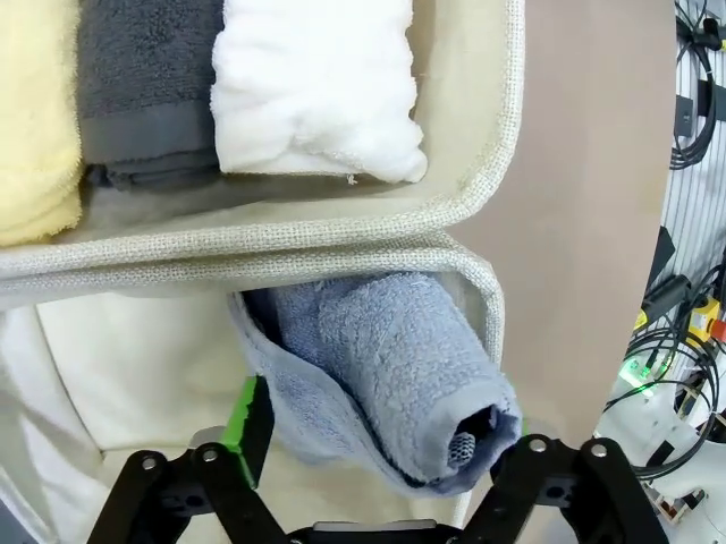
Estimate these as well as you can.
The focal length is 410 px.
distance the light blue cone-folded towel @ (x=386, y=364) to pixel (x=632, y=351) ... 65.3 cm
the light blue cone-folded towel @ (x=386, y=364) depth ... 10.9 cm
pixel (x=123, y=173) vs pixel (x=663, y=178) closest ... Pixel (x=123, y=173)
